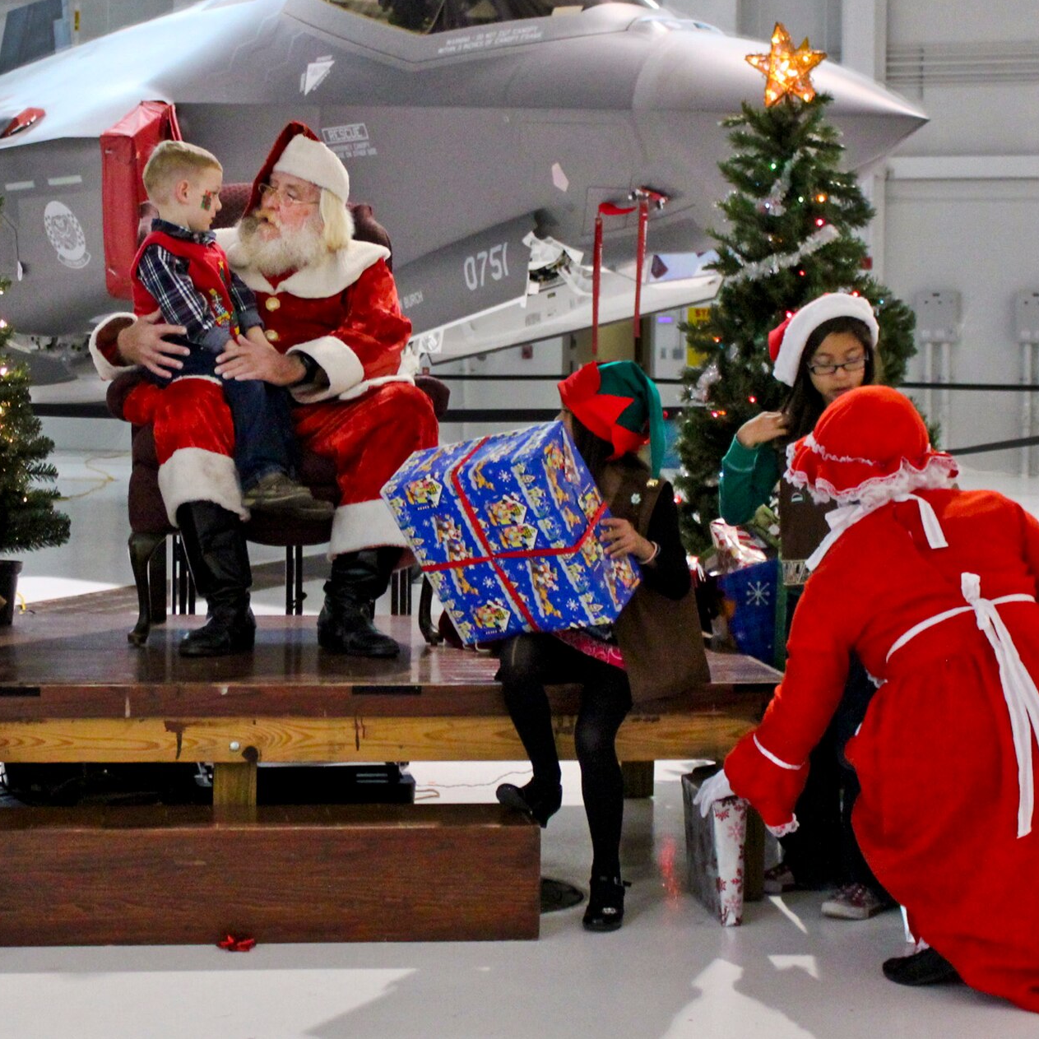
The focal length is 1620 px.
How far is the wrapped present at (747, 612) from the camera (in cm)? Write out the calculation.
Endpoints: (768, 559), (767, 663)
Real size ≈ 26.1 cm
Size in pixels = √((768 − 767)² + (663 − 559)²) = 104 px
Depth = focal length × real size / size in pixels = 1620 × 26.1 / 104 = 406.6 cm
